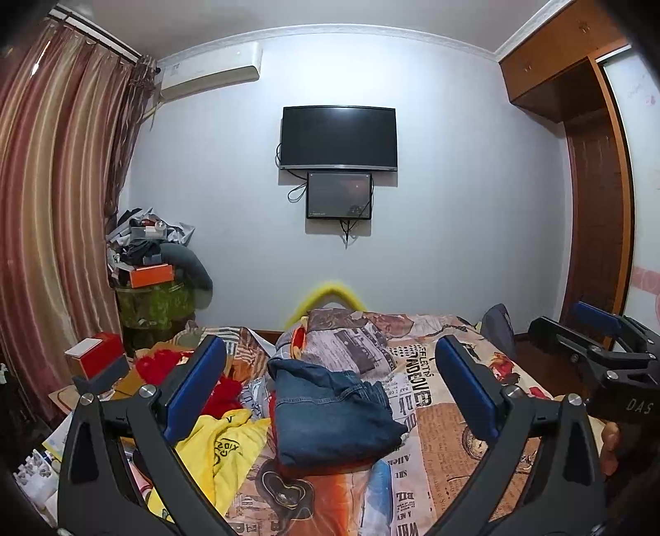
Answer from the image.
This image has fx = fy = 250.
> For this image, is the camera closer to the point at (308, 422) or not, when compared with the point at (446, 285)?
Yes.
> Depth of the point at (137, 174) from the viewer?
~1.34m.
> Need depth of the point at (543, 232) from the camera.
~1.54m.
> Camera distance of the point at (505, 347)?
~1.35m.
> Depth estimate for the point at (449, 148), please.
~1.44m.
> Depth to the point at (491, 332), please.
~1.45m.
